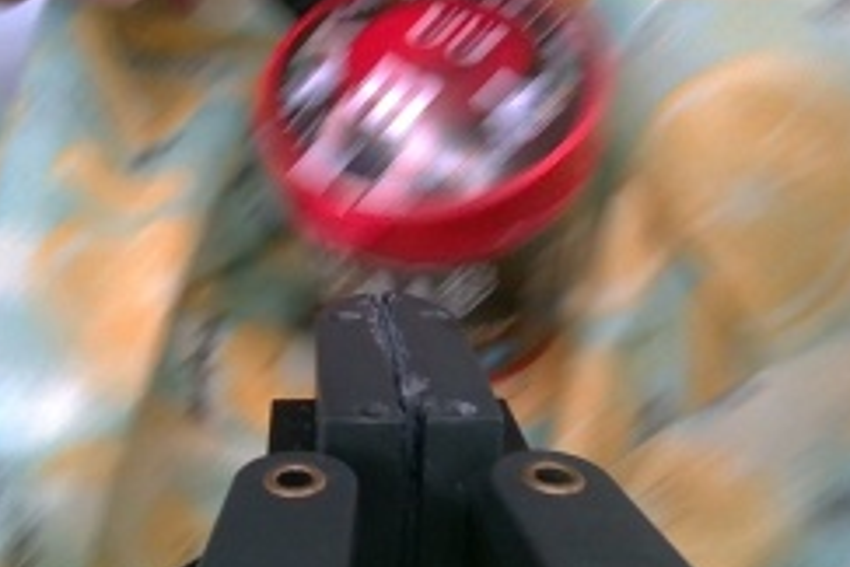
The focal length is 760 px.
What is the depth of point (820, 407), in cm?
15.5
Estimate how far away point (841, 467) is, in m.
0.153
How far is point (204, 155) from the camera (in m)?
0.184
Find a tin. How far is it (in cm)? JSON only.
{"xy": [435, 110], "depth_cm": 13.5}
